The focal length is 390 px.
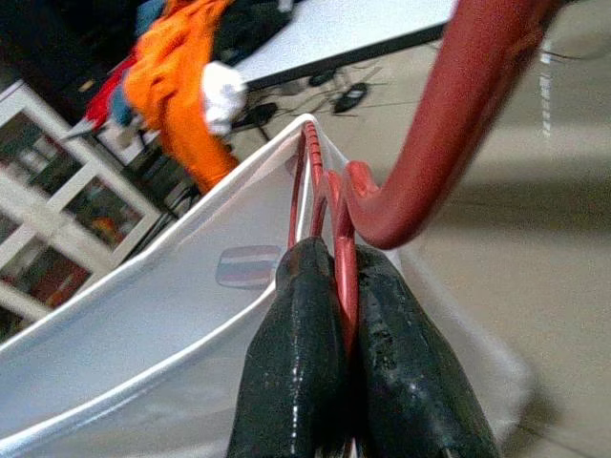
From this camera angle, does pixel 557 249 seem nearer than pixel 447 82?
No

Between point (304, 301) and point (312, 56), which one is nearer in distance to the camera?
point (304, 301)

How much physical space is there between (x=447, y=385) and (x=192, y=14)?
0.824 meters

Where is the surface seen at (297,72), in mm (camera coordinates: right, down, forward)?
(-12, -229, 567)

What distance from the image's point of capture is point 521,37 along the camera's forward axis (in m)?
0.056

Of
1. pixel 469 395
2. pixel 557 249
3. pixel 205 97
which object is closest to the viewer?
pixel 469 395

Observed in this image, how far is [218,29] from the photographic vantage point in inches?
28.08

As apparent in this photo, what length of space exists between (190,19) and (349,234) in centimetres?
78.4

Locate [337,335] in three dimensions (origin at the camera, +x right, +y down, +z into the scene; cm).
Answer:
(0.5, 1.8, 6.2)

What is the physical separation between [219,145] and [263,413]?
29.18 inches

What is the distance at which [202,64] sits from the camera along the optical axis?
2.290ft

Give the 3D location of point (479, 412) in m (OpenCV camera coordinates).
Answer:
(0.025, 0.027, 0.055)

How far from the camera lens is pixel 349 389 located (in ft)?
0.201

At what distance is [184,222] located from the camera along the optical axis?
0.678 ft

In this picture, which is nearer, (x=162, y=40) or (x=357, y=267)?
(x=357, y=267)

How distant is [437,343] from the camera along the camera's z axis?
6.1cm

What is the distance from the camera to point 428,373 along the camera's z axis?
56mm

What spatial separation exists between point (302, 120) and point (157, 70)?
2.163 ft

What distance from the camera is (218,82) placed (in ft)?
2.160

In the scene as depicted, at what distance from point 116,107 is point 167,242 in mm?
769

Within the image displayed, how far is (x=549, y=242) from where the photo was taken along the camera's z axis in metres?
0.880

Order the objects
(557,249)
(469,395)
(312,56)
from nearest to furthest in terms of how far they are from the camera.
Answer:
(469,395), (312,56), (557,249)

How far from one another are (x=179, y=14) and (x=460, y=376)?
0.831 m
